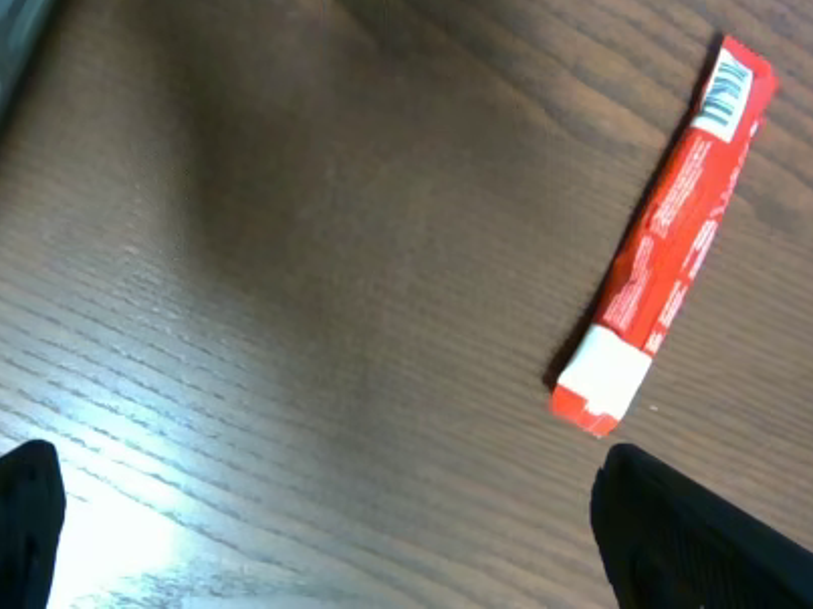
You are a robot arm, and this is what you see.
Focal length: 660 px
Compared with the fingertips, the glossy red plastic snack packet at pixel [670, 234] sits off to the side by 5.0in to the right.
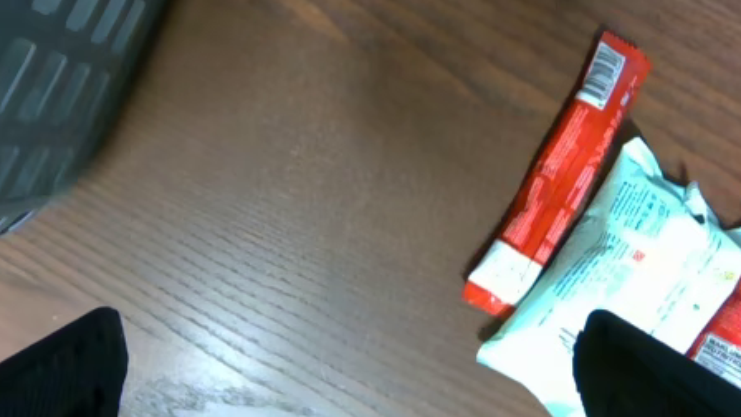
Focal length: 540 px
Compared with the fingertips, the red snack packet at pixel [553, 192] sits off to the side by 4.1in to the right.
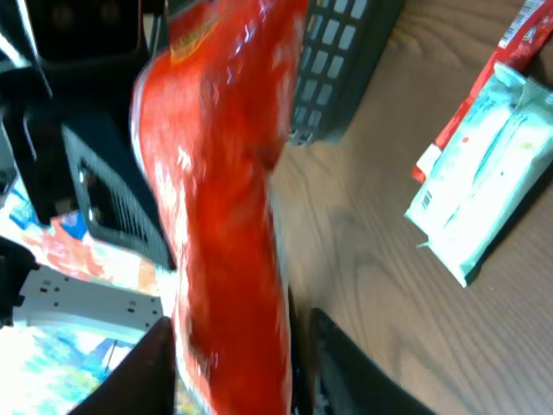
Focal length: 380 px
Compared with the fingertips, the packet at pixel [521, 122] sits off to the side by 6.6in to the right.
